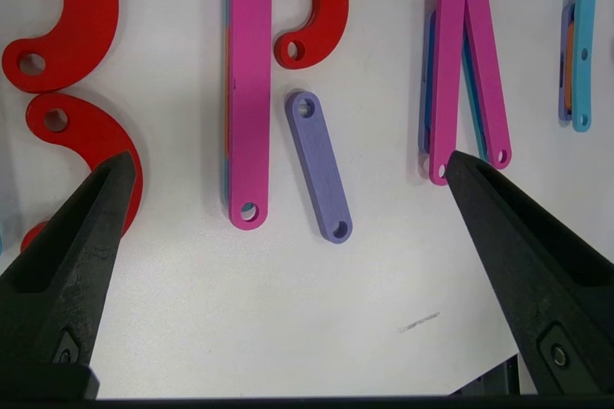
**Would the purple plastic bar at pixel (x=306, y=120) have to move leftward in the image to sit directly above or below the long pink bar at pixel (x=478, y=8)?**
No.

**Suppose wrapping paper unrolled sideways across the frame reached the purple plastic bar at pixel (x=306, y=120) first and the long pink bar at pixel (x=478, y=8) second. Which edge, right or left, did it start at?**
Left.

